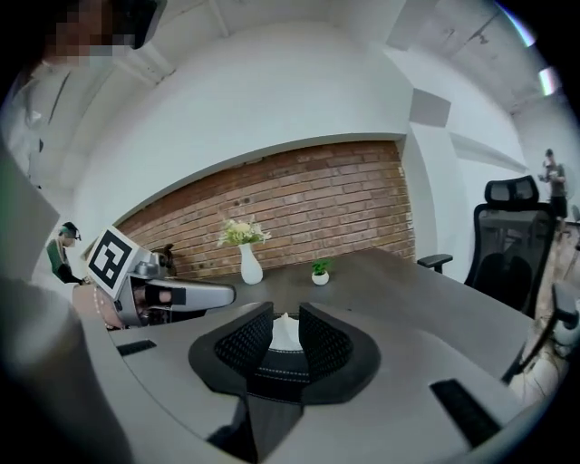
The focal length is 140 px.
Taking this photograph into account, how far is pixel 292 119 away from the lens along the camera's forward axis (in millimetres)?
609

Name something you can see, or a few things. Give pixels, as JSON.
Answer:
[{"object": "black office chair", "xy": [507, 244]}]

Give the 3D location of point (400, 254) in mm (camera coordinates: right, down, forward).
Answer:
(768, 121, 773)

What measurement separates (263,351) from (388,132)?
105.4cm

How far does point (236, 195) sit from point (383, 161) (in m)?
0.981

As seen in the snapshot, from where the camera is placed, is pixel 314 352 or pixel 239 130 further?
pixel 239 130

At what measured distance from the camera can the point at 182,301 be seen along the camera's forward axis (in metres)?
0.124

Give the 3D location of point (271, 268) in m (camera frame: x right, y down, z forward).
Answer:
(-0.098, 0.201, 0.835)

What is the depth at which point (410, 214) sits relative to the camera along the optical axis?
2.429 ft

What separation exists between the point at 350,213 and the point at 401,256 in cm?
49.0

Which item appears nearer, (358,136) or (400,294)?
(400,294)

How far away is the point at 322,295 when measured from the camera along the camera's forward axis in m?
0.433

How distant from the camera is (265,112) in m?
0.610

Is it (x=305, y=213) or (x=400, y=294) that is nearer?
(x=400, y=294)

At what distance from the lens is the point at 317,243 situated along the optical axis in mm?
809

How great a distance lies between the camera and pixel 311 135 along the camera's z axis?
617mm

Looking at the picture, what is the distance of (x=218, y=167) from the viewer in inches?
27.83

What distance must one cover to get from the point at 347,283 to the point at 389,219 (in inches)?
23.30
